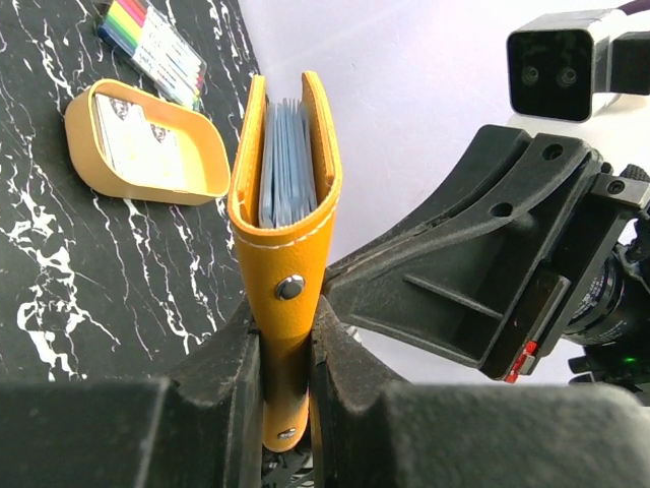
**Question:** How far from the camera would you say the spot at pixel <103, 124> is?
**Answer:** Its depth is about 38.8 cm.

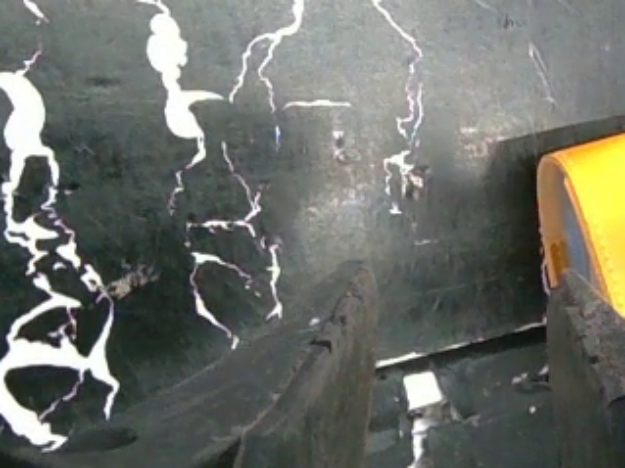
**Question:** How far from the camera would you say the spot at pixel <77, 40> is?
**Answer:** Its depth is about 19.7 cm.

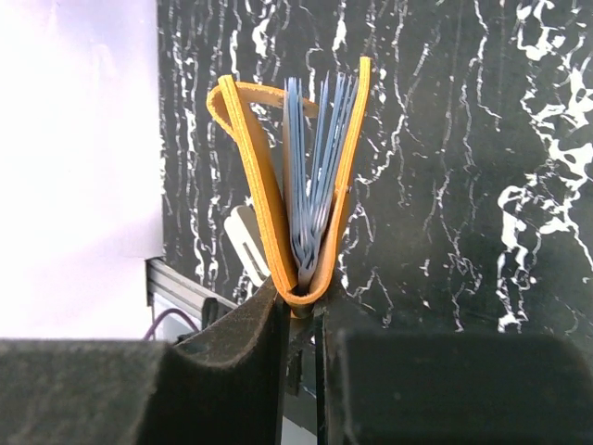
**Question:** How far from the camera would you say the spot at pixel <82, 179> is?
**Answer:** Its depth is about 66.8 cm.

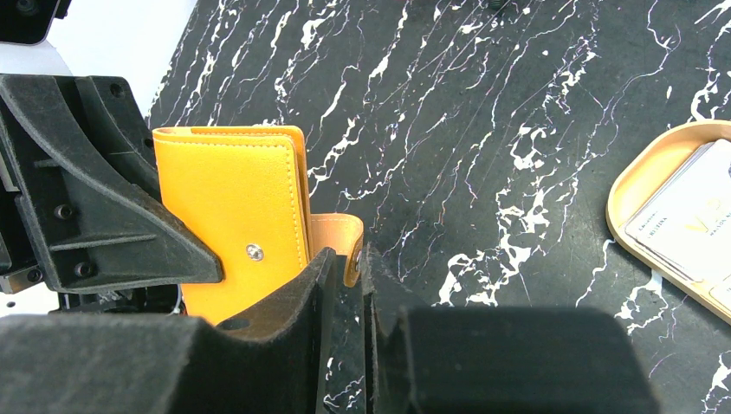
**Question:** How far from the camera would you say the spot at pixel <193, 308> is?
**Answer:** Its depth is about 19.1 cm.

